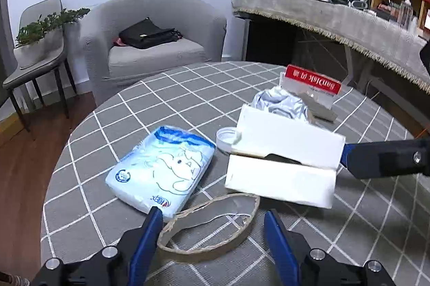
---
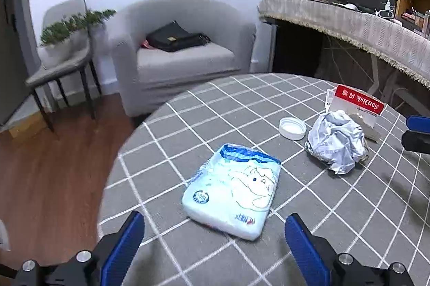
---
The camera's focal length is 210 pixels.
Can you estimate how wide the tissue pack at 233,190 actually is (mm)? 59 mm
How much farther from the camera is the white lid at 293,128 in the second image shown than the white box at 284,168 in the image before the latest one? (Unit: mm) 85 mm
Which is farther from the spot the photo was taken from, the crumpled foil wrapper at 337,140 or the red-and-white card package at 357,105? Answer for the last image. the red-and-white card package
